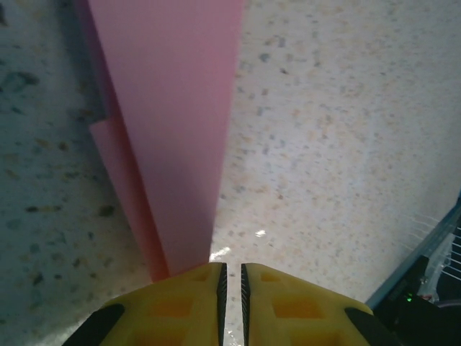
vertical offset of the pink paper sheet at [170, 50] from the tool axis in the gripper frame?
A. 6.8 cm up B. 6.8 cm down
A
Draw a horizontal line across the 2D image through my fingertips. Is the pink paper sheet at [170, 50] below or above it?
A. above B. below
A
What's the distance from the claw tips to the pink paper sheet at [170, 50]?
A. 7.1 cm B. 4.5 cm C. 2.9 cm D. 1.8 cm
A
